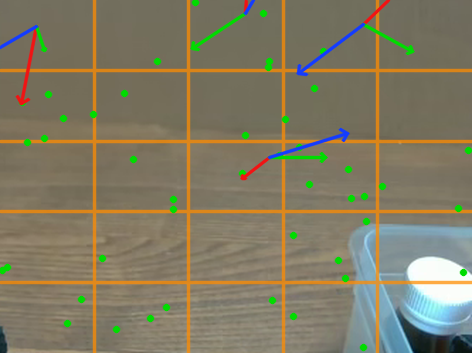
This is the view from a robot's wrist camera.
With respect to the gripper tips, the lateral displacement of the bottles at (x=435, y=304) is 0.089 meters right.
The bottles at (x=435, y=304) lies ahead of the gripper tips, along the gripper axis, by 0.081 meters.
